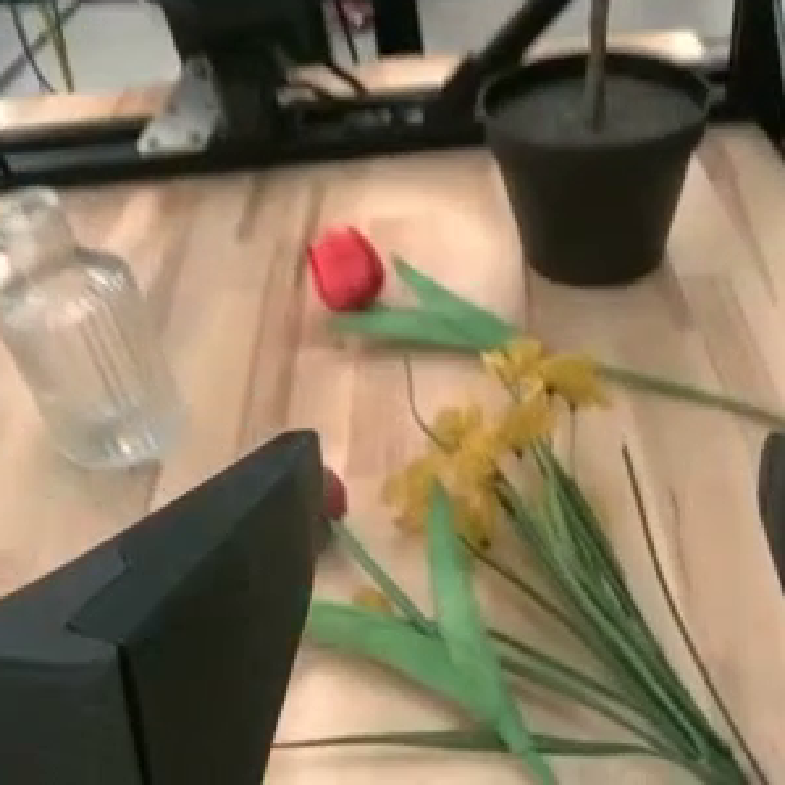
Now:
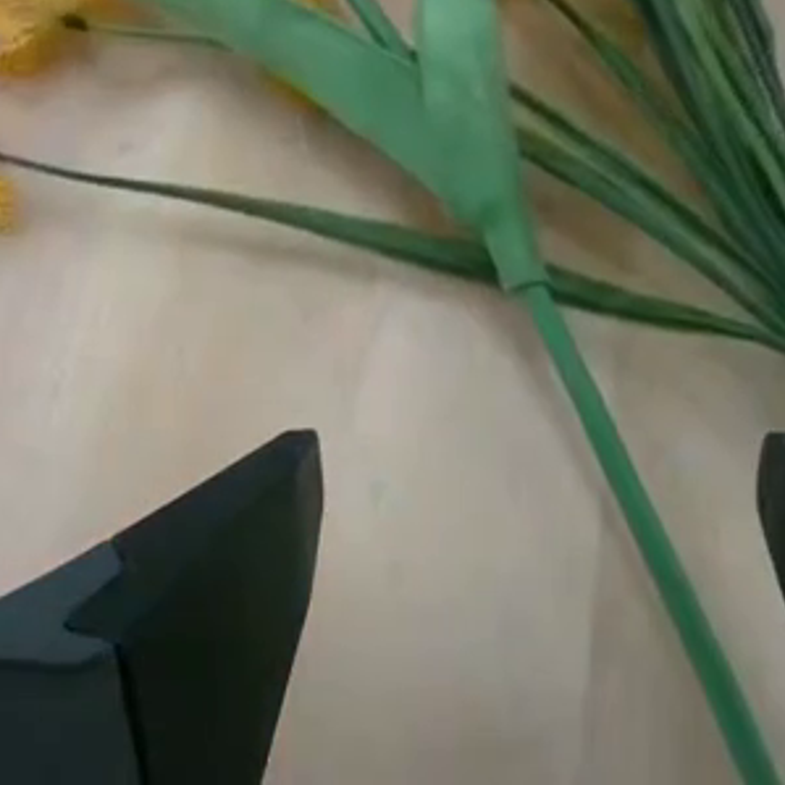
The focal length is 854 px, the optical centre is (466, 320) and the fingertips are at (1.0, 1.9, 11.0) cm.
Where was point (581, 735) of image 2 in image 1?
out of view
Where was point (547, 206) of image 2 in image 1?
[524, 693]
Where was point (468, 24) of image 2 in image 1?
[464, 613]
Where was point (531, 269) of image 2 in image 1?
[524, 741]
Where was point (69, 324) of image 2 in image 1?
out of view
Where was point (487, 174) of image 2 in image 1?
[491, 694]
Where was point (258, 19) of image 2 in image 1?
[357, 632]
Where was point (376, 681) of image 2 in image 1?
out of view
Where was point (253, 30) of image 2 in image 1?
[353, 638]
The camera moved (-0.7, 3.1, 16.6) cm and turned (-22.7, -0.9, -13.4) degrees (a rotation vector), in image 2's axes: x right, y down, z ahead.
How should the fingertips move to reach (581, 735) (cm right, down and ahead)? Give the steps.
Same point in image 1: out of view, so can't triangulate
Estimated depth ~ 12.0 cm
Right of the camera = (x - centre x) * depth / focal length = (581 - 466) * 12.0 / 854 = 1.6 cm
Down from the camera = (y - centre y) * depth / focal length = (735 - 320) * 12.0 / 854 = 5.8 cm
Offset = (right, down, depth) - fingertips = (1.6, 5.8, 12.0) - (1.0, 1.9, 11.0) = (0.6, 3.9, 1.0) cm
Would closing now pinch that exact spot? no
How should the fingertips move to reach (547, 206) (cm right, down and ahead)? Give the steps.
Same point in image 1: (524, 693)
Lens distortion: small
With the camera's turn undone = (524, 693) rotated by (22.7, 0.9, 13.4) degrees = (489, 341)
Shift in y = 341 - 206 = 135 px
Pixels from centre = 341 - 320 = 21 px
Depth = (focal length * move down - pixels from centre * move ahead) / shift = (854 * 3.1 - 21 * 16.6) / 135 = (2647.4 - 348.6) / 135 = 2298.8 / 135 = 17.0 cm
Right of the camera = (x - centre x) * depth / focal length = (547 - 466) * 17.0 / 854 = 1.6 cm
Down from the camera = (y - centre y) * depth / focal length = (206 - 320) * 17.0 / 854 = -2.3 cm
Offset = (right, down, depth) - fingertips = (1.6, -2.3, 17.0) - (1.0, 1.9, 11.0) = (0.6, -4.2, 6.0) cm
Would closing now pinch that exact spot? no
